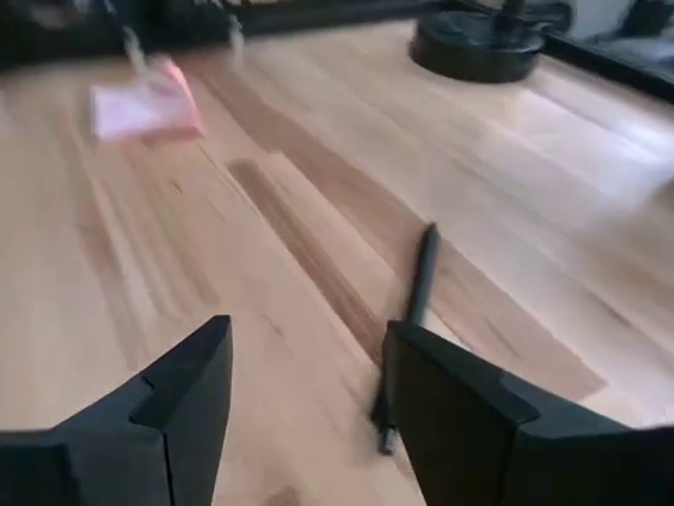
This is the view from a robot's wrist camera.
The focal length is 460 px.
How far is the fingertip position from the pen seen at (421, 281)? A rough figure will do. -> About 5in from the pen seen at (421, 281).
